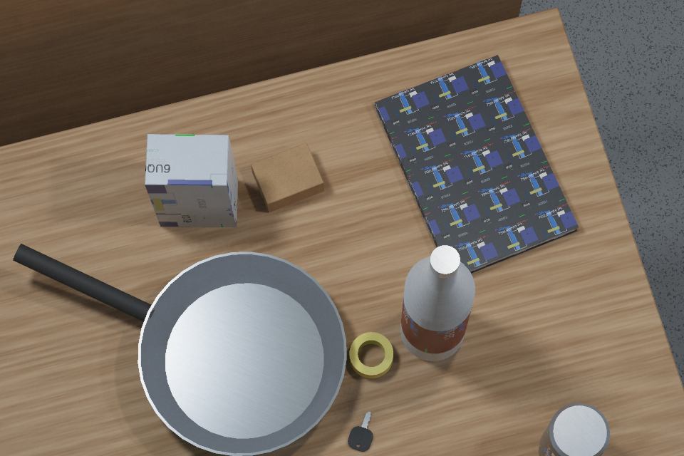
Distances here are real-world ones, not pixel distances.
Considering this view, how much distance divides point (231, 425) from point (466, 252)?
0.342m

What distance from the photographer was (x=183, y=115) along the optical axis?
2.102m

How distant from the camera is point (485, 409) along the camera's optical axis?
78.44 inches

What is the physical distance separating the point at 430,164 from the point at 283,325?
0.263m

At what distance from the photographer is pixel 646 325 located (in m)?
2.020

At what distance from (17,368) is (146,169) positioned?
298mm

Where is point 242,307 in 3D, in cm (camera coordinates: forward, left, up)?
(202.6, 11.7, -9.4)

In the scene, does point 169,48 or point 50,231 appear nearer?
point 50,231

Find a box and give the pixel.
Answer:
(287, 177)

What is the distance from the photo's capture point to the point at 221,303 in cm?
202.8

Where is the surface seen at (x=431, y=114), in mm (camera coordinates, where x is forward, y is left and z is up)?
(2081, -108, 138)

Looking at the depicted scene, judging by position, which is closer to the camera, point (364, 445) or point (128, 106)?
point (364, 445)

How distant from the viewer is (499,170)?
205.9 centimetres

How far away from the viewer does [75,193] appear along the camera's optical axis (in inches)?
81.64

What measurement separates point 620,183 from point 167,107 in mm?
1196

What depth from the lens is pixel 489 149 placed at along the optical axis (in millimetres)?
2067

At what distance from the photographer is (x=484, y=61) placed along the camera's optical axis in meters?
2.101

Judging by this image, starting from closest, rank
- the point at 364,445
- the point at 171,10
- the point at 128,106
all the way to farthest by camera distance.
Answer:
the point at 364,445 < the point at 171,10 < the point at 128,106
